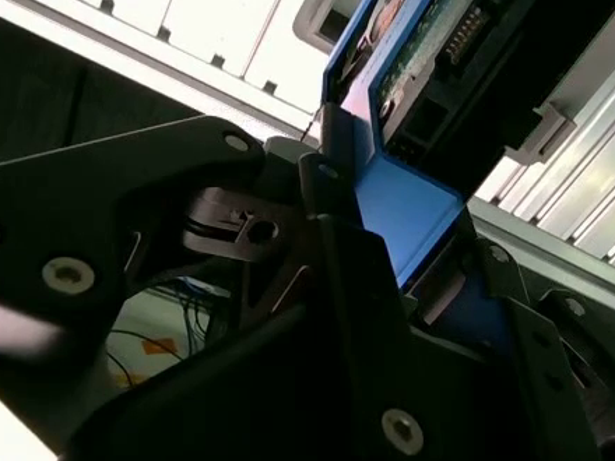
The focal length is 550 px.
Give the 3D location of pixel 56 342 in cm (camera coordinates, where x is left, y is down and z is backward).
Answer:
(2.9, 1.3, -6.6)

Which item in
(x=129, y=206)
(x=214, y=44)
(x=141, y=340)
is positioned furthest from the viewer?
(x=141, y=340)

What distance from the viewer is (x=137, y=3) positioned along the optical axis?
364 millimetres

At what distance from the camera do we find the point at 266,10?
0.361 m

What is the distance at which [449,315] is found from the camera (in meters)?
0.119

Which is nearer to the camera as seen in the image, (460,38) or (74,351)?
(74,351)

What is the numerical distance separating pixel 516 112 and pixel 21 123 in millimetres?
1425

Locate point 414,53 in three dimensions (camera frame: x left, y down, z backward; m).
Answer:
(-0.028, -0.046, -0.140)

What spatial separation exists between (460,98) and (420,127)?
0.011m

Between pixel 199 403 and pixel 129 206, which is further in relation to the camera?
pixel 129 206

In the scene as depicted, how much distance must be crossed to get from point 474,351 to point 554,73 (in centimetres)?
6.1

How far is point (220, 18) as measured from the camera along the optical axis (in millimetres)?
366

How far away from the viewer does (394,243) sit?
0.431 feet

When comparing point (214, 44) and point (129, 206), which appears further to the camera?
point (214, 44)

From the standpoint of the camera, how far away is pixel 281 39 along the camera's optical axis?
37.1 cm

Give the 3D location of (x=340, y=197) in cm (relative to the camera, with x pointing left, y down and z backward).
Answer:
(-0.7, -0.7, -10.9)

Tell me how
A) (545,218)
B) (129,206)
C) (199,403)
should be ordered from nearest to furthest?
(199,403) → (129,206) → (545,218)

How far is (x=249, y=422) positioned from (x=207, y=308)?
136.1 cm

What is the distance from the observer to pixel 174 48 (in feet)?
1.245

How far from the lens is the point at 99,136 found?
1.335m

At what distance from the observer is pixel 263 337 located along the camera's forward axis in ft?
0.253

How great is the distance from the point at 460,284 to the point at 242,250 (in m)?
0.048

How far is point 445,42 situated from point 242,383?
3.46 inches
